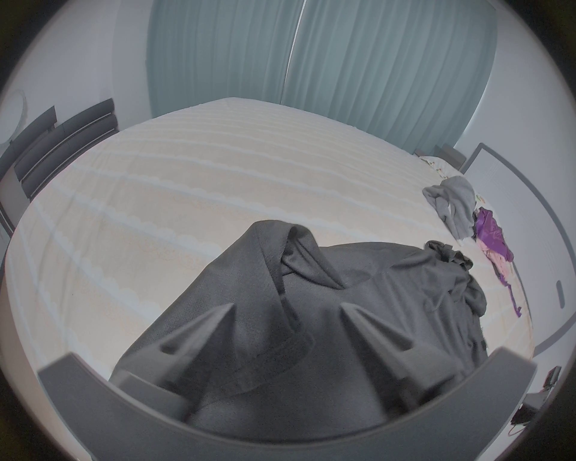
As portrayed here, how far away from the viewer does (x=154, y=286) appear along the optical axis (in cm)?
10.9

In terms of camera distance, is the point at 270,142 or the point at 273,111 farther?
the point at 273,111

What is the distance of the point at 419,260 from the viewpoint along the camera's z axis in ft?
0.596

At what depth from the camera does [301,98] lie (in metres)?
1.043

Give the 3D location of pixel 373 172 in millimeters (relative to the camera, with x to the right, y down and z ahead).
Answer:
(230, -155, 369)

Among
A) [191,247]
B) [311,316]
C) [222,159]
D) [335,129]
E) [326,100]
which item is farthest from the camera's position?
[326,100]

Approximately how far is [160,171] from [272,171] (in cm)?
19.3

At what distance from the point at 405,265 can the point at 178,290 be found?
26.1cm

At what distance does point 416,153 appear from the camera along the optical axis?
1.123m

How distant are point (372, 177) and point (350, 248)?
0.267 meters

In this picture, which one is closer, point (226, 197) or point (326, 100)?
point (226, 197)

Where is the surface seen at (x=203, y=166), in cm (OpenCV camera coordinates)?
(-14.1, -10.8, 23.2)

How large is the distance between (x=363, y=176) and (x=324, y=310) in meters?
0.320

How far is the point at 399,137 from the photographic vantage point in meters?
1.081

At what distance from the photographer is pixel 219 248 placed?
0.149 m

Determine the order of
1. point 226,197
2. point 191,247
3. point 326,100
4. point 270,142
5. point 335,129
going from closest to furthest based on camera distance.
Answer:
1. point 191,247
2. point 226,197
3. point 270,142
4. point 335,129
5. point 326,100

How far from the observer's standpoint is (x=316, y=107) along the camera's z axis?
1.080 metres

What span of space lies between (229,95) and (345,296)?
171.3 centimetres

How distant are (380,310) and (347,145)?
527 mm

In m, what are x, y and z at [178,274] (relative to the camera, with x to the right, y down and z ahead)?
(-0.100, 0.040, 0.122)

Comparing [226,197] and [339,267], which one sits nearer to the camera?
[339,267]

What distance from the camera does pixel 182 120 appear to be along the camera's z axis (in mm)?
399

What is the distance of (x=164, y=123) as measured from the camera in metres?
0.373
